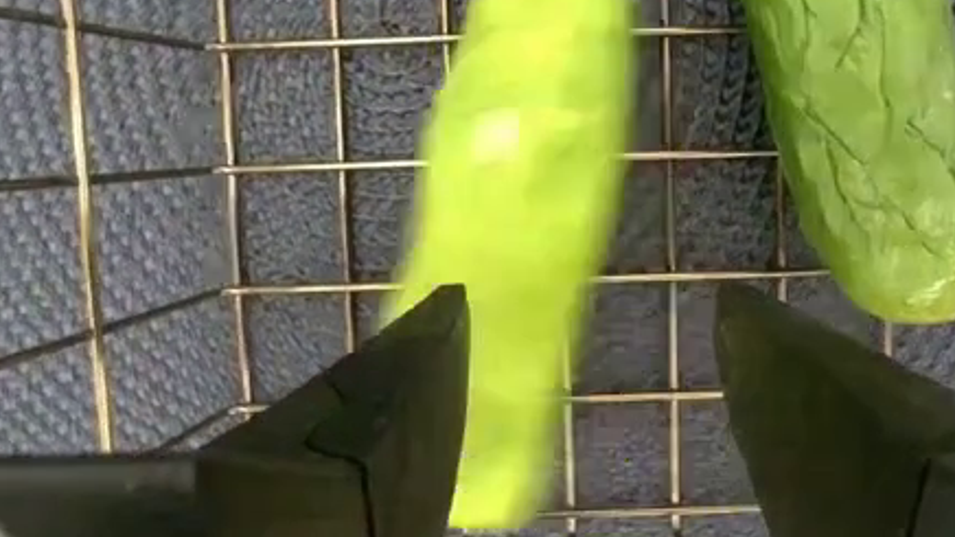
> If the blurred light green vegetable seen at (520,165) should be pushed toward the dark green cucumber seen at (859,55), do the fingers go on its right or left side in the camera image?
left
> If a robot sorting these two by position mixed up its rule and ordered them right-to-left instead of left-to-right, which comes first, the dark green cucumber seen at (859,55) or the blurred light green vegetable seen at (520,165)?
the dark green cucumber
